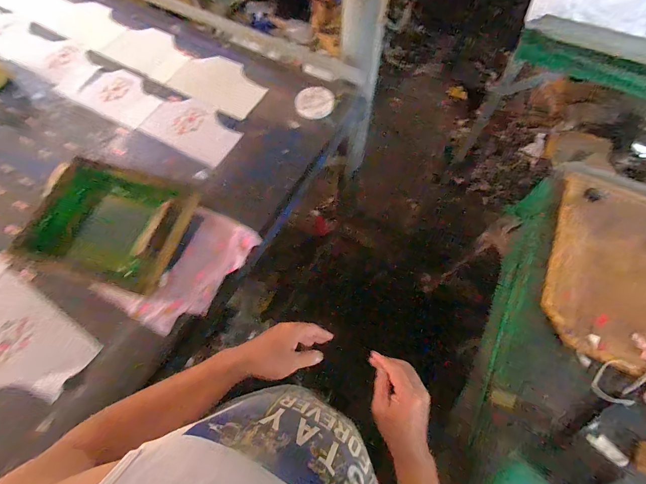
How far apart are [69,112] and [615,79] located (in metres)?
2.32

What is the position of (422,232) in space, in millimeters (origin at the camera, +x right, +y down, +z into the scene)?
(498, -48, 1515)

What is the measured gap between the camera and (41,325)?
0.60 meters

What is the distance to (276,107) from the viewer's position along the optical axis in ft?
2.90

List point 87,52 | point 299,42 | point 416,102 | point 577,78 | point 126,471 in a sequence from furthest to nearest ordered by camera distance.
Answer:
point 416,102, point 299,42, point 577,78, point 87,52, point 126,471

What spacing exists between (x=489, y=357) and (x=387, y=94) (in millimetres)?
2459

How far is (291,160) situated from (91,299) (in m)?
0.54

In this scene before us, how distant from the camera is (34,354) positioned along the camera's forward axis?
1.869ft

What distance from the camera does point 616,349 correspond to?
560 millimetres

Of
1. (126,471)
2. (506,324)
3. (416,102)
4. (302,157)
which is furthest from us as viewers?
(416,102)

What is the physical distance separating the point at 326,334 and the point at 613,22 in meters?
1.24

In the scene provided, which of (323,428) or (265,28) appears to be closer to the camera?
(323,428)

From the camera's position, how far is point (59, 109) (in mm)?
836

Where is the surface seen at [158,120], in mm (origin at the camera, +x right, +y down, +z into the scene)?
(-443, -328, 797)

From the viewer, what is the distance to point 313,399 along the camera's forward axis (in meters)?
0.47

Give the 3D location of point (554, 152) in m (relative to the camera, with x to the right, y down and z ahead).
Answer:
(1.402, -0.543, 1.835)

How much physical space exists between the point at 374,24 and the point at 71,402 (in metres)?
1.06

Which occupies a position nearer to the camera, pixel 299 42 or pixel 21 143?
pixel 21 143

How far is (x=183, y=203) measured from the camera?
626mm

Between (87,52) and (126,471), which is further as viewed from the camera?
(87,52)

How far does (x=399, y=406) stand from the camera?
0.45 meters

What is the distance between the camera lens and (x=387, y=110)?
251.9 cm

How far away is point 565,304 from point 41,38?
5.604 feet
